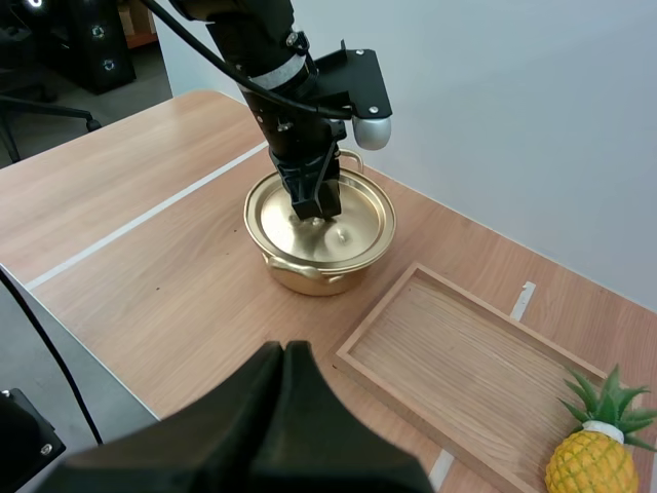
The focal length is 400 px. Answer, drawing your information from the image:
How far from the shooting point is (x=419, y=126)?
0.54m

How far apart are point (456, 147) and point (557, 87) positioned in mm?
138

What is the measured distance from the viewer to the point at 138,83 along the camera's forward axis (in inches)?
83.61

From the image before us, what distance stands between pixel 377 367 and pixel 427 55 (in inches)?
14.42

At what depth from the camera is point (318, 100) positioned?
30.8 cm

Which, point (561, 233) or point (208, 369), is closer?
point (208, 369)

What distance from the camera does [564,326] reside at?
464 millimetres

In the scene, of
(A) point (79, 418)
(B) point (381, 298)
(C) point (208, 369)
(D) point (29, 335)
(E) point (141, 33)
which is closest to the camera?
(C) point (208, 369)

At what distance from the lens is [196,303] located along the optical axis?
43.8cm

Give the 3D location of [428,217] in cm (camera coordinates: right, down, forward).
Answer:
(14.0, -4.8, 57.1)

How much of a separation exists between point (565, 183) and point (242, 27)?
1.310 ft

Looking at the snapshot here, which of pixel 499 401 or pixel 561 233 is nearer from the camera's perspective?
pixel 499 401

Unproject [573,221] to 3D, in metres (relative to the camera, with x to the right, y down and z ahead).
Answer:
(0.299, -0.036, 0.487)

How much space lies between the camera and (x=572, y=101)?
0.41 m

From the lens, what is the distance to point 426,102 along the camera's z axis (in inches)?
20.20

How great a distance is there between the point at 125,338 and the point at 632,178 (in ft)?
1.82

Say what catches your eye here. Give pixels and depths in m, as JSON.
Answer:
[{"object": "small yellow toy pineapple", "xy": [587, 467], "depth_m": 0.300}, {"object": "shallow rectangular wooden tray", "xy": [472, 359], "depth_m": 0.414}]

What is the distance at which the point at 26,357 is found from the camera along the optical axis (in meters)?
1.10
